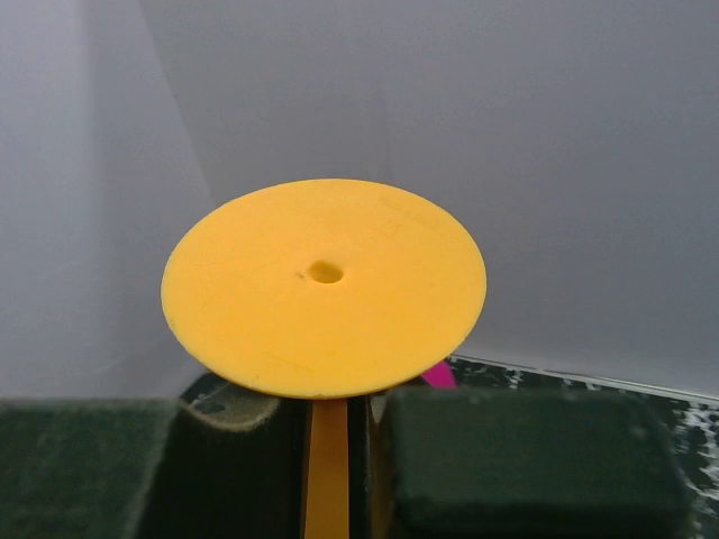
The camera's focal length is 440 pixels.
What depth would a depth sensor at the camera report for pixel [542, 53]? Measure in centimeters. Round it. Its depth is about 55 cm.
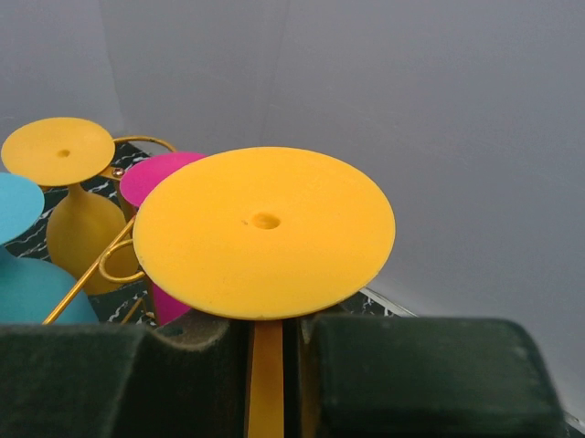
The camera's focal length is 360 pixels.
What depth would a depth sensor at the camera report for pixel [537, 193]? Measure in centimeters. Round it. Its depth is about 43 cm.
